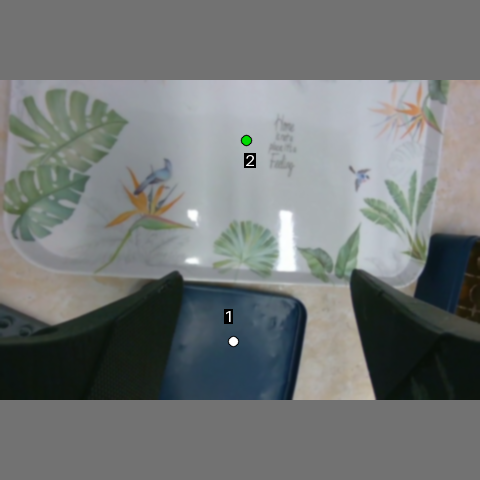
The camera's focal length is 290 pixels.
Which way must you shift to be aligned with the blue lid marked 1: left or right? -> left
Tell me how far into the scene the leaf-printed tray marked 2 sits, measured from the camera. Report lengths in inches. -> 11.7 inches
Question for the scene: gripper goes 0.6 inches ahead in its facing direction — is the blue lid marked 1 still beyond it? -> yep
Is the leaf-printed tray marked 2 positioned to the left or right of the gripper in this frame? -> left
